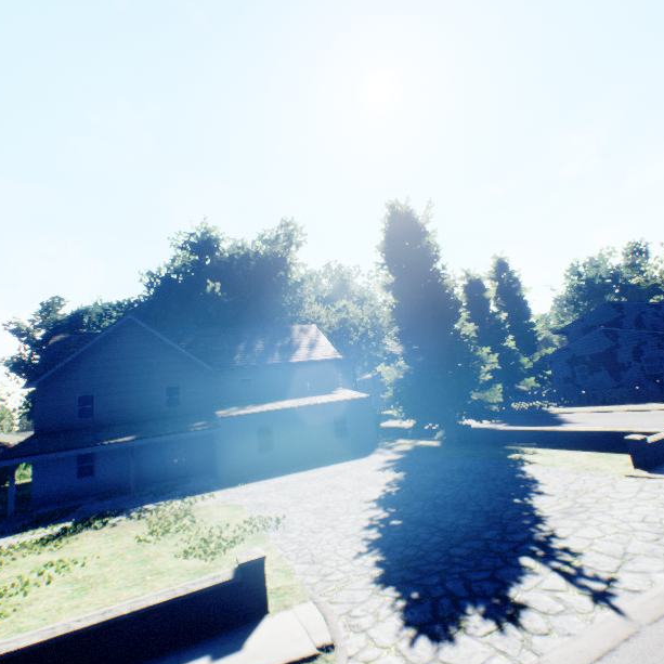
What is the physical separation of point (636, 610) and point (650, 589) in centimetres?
63

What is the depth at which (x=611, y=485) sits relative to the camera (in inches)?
382

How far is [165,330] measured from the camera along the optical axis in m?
29.5

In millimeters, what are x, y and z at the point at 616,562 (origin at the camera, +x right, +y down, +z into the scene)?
(4798, 3884, 5867)

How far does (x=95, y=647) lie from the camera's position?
16.4 ft

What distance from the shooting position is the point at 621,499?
854 cm

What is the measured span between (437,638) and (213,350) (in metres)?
25.5

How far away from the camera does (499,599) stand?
5.36m

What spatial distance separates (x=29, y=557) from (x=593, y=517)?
1582 cm

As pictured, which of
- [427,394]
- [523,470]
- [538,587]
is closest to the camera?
[538,587]

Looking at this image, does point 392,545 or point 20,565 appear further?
point 20,565

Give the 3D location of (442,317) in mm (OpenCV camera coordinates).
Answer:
(6716, -855, 21003)

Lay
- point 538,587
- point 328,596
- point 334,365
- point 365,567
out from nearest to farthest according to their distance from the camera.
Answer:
point 538,587
point 328,596
point 365,567
point 334,365

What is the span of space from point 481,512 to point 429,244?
16.8m

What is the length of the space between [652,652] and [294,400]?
2112 centimetres

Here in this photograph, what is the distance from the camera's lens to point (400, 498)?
37.3ft

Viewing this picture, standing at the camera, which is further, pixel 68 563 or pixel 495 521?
pixel 68 563

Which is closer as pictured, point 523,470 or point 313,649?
point 313,649

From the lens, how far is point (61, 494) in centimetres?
2069

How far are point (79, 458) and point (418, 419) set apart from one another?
819 inches

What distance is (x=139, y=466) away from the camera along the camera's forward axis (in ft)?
73.7

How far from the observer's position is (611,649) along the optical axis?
164 inches

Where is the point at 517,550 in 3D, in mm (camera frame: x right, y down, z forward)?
(3609, 4261, 6793)
